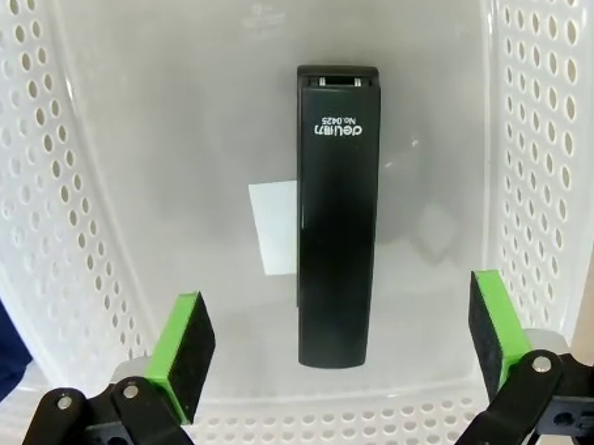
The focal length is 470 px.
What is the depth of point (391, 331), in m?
0.24
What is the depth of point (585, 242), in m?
0.14
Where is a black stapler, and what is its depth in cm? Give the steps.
Location: (336, 211)
Opposite edges: (297, 217), (376, 217)
Size in the image = 376 - 297 = 79 px
True size ≈ 2.8 cm
Distance from the camera = focal length · true size / size in the image = 470 · 2.8 / 79 = 16.7 cm
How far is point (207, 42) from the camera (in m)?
0.19
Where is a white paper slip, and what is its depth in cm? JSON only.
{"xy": [271, 225], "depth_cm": 22.1}
